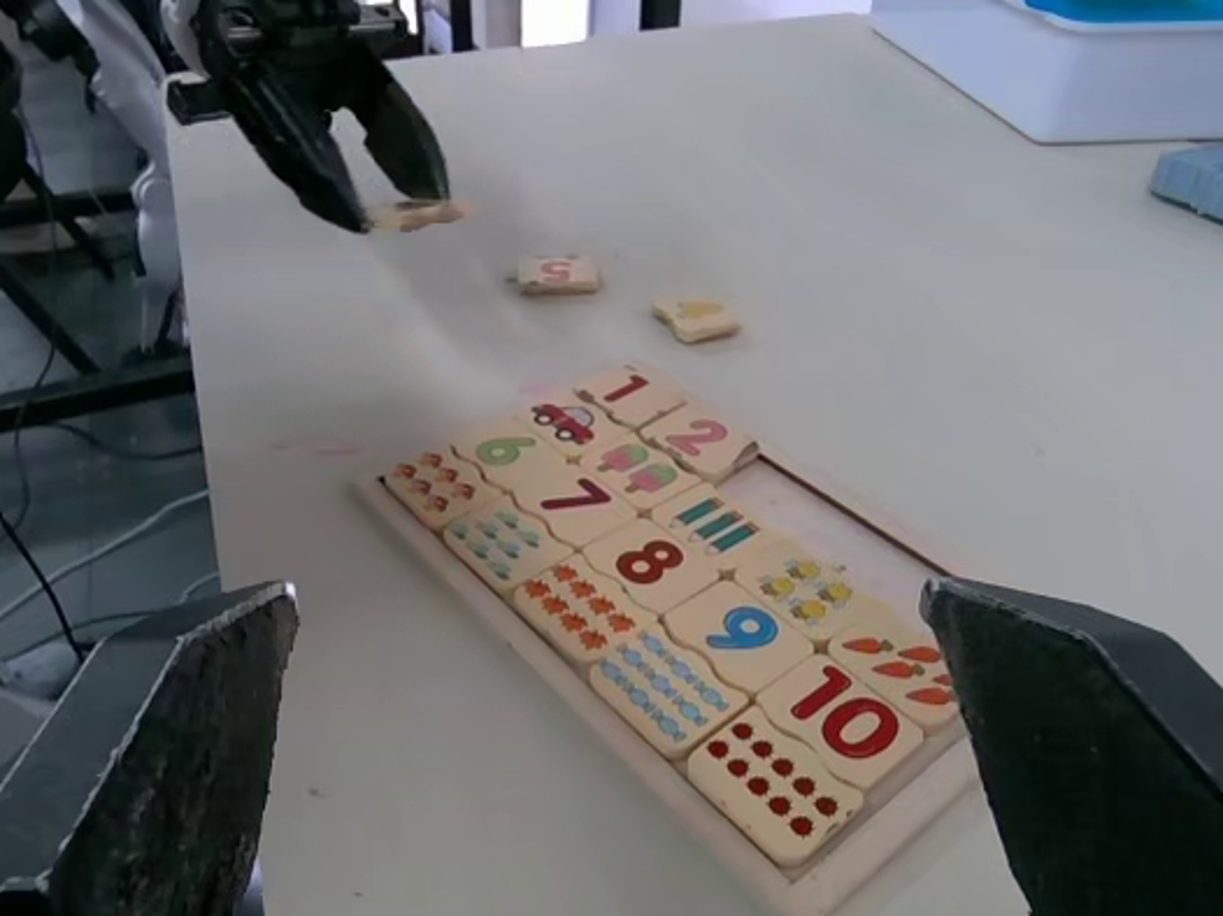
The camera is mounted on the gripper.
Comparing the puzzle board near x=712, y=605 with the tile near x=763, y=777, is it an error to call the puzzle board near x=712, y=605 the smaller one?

yes

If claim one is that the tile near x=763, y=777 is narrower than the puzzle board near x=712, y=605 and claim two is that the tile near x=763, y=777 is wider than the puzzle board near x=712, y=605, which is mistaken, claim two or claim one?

claim two

